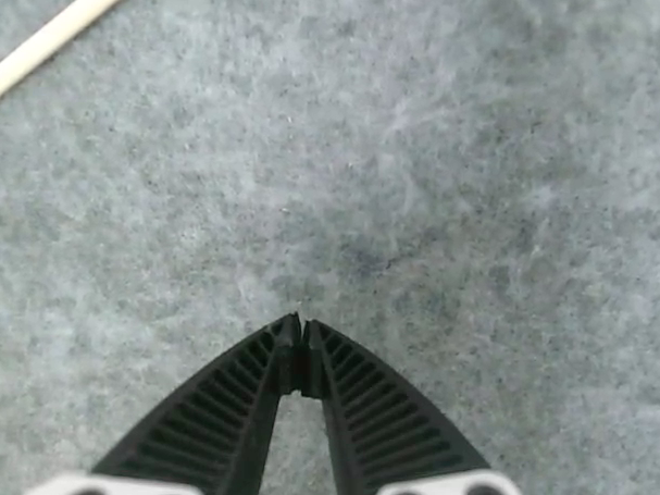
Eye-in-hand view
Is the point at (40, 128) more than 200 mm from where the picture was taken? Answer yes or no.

no

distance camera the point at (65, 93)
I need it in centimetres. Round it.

Approximately 13 cm.

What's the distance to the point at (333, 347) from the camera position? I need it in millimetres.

Looks like 119 mm.

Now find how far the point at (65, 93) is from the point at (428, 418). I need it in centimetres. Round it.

About 12 cm apart.

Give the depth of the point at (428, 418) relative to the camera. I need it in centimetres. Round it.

Maybe 9 cm.

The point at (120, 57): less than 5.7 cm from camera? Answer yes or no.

no

